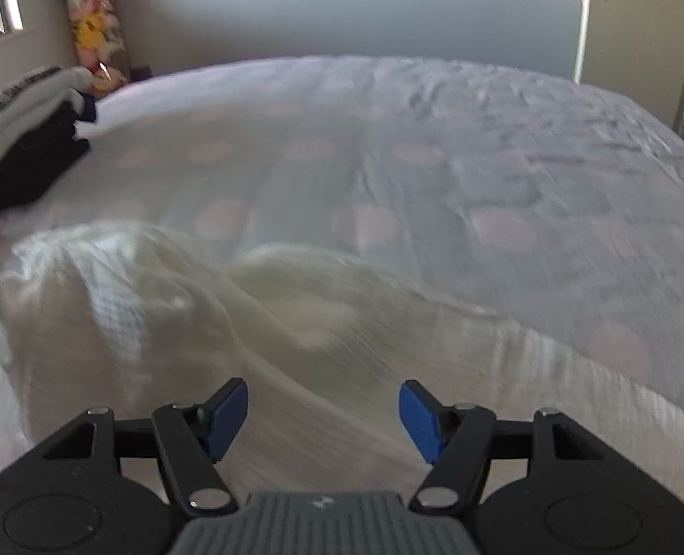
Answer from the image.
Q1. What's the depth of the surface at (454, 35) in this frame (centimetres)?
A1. 147.2 centimetres.

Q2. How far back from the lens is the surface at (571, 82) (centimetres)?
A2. 90.9 centimetres.

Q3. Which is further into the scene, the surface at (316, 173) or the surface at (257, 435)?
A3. The surface at (316, 173).

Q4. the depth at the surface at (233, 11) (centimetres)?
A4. 148.8 centimetres.

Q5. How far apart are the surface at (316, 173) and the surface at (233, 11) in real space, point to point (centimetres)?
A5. 163.7 centimetres.

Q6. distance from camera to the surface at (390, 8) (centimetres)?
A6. 143.0 centimetres.

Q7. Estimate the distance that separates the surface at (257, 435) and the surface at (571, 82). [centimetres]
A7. 124.1 centimetres.

